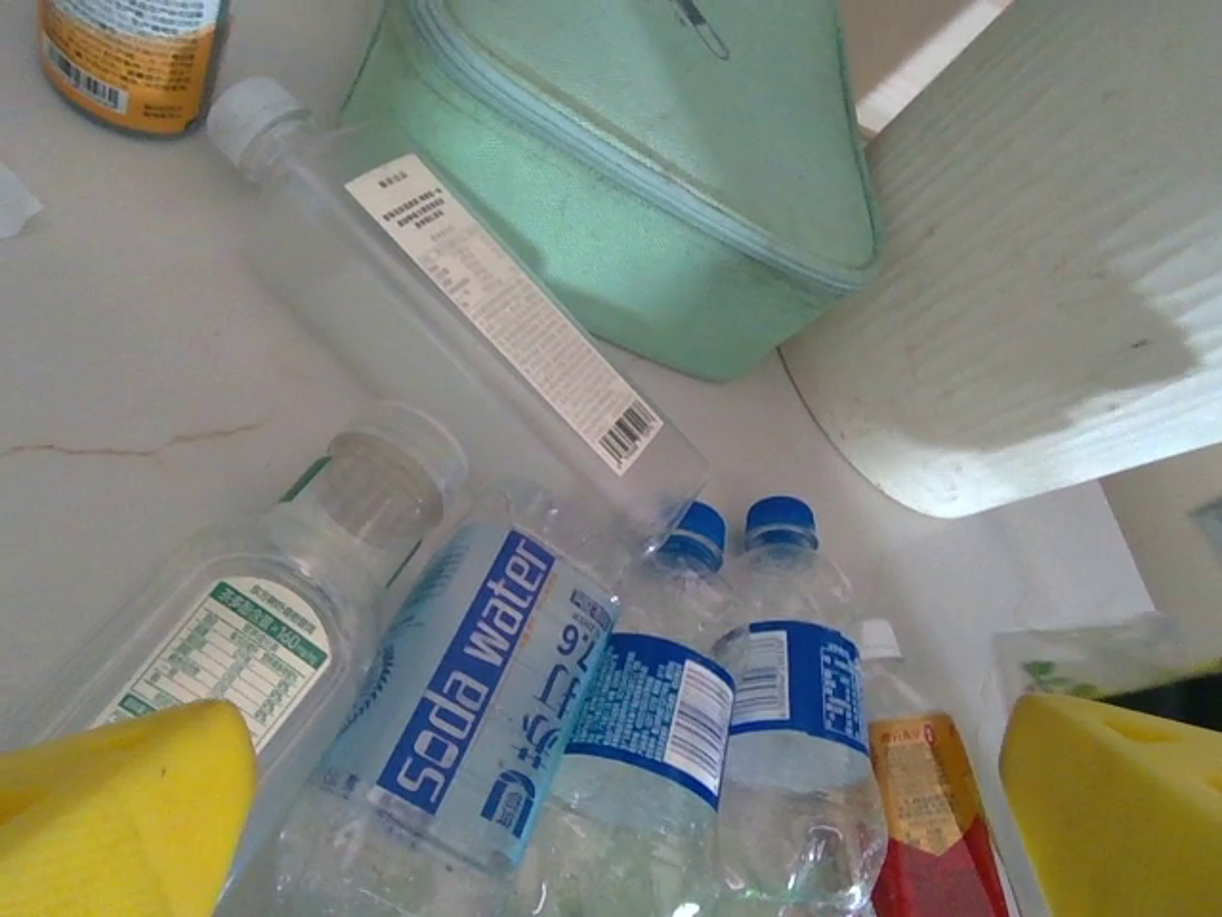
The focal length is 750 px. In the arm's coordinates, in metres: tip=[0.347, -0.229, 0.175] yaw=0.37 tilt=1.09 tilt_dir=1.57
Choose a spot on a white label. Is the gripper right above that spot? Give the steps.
White label: at (434, 230)
Spot straight below the gripper: (362, 805)
Error right in the image ≈ -0.007 m (as if seen from straight overhead; perspective puts the point's pixel right of the landing spot)
Error up in the image ≈ 0.167 m
Image right, in the arm's axes = (cos(yaw), sin(yaw)) = (cos(0.37), sin(0.37)) = (0.932, 0.362)
Image up, in the arm's axes = (-sin(yaw), cos(yaw)) = (-0.362, 0.932)
Move = error right · image right + error up · image up = -0.007 · (0.932, 0.362) + 0.167 · (-0.362, 0.932) = (-0.067, 0.153) m
New position = tip + move = (0.347, -0.229) + (-0.067, 0.153) = (0.280, -0.076) m
Distance to move = √((-0.067)² + 0.153²) = 0.167 m
Lined up (within 0.02 m)? 0.167 ≥ 0.02, so no
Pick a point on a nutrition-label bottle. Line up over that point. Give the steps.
Nutrition-label bottle: at (134, 62)
Spot straight below the gripper: (362, 805)
Error right in the image ≈ -0.102 m
Error up in the image ≈ 0.206 m
Image right, in the arm's axes = (cos(yaw), sin(yaw)) = (cos(0.37), sin(0.37)) = (0.932, 0.362)
Image up, in the arm's axes = (-sin(yaw), cos(yaw)) = (-0.362, 0.932)
Move = error right · image right + error up · image up = -0.102 · (0.932, 0.362) + 0.206 · (-0.362, 0.932) = (-0.170, 0.155) m
New position = tip + move = (0.347, -0.229) + (-0.170, 0.155) = (0.177, -0.074) m
Distance to move = √((-0.170)² + 0.155²) = 0.230 m
Lined up to begin with (within 0.02 m)? 0.230 ≥ 0.02, so no
